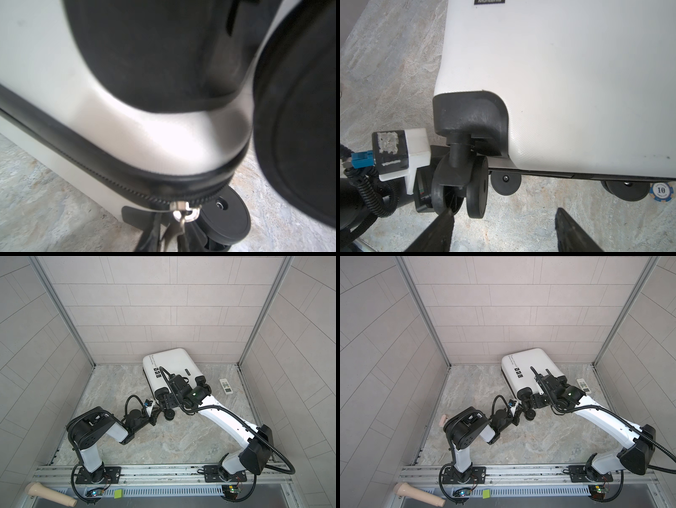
Looking at point x=47, y=101 and point x=27, y=190, the one further back is point x=27, y=190.
The distance of point x=246, y=196 from point x=38, y=223 is about 10 inches.
Point x=246, y=196 has a depth from the camera of 8 inches.
Seen from the camera, point x=104, y=226 lies at a depth of 5 inches.
The real-world distance between point x=47, y=101 and point x=27, y=190 is approximately 6 inches.
Point x=185, y=210 sits 3 inches from the camera.
Between point x=38, y=223 and point x=65, y=116, the one more in the foreground is point x=65, y=116.
As the crow flies, point x=65, y=116 to point x=185, y=210 is 3 inches.
